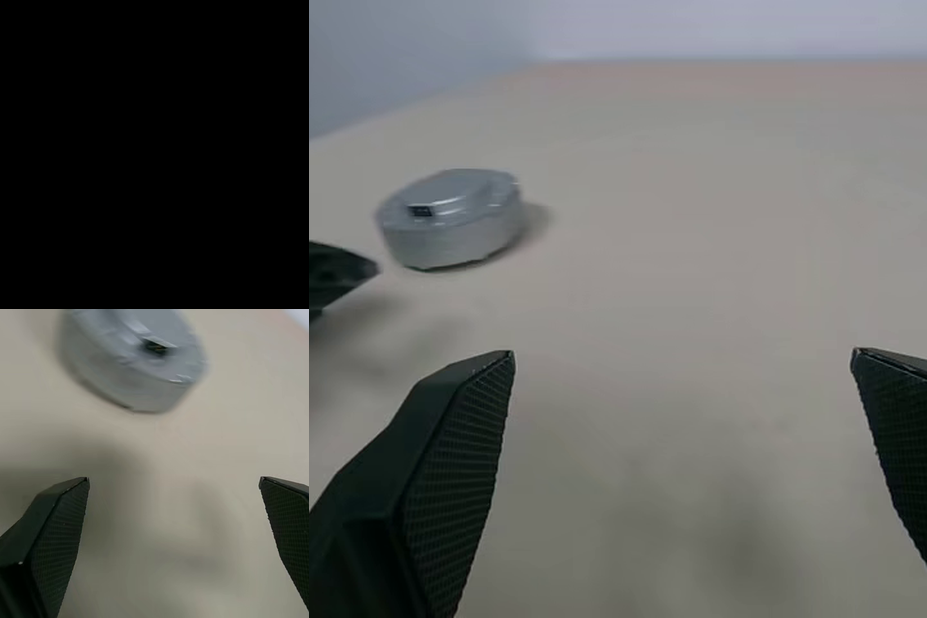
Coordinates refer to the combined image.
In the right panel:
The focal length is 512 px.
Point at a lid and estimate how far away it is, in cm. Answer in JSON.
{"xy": [453, 218], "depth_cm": 30.1}
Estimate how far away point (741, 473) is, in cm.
16.9
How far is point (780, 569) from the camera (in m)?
0.141
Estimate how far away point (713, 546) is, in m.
0.152
